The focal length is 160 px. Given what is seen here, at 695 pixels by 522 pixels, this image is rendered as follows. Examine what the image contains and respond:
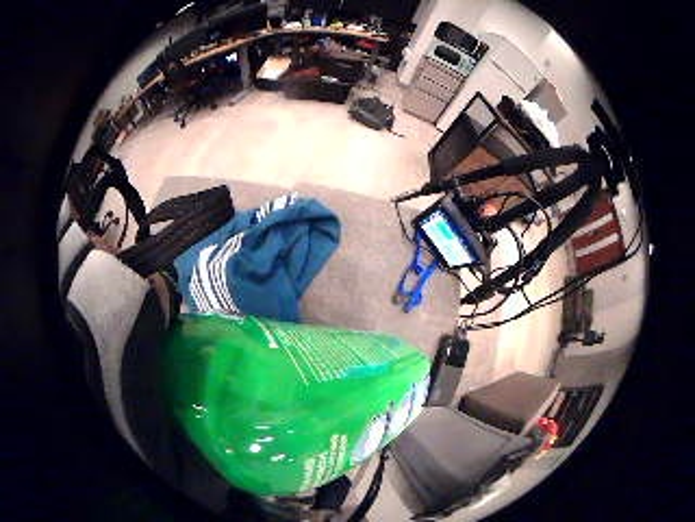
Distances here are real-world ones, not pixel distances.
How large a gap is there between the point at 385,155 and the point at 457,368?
4.014 ft

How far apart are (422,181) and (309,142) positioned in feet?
2.744

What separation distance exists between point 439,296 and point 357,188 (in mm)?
809

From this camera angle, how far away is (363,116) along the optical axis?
3.378 ft

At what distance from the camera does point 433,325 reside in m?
0.285

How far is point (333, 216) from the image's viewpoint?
9.86 inches

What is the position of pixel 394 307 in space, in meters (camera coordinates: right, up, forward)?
(0.074, -0.101, 0.278)

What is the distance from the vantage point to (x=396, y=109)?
4.142 ft

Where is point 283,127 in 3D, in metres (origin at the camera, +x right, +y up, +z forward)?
(-0.486, 0.871, 0.915)

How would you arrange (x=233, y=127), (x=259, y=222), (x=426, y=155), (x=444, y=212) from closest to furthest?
(x=259, y=222), (x=444, y=212), (x=233, y=127), (x=426, y=155)

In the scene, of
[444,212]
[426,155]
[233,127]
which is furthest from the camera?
[426,155]

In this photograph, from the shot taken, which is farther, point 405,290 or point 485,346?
point 485,346

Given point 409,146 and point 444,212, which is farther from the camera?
point 409,146

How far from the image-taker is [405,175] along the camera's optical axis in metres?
1.059

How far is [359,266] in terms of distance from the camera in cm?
28.1

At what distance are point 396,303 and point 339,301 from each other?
0.335ft

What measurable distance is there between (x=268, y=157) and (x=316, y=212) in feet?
3.037

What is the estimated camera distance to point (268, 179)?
81.7 centimetres

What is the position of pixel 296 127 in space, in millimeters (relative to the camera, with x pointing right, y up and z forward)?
(-394, 870, 935)

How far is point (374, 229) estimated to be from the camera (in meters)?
0.304

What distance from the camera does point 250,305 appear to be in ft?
0.543

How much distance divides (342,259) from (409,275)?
0.431 ft

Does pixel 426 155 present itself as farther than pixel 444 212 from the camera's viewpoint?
Yes
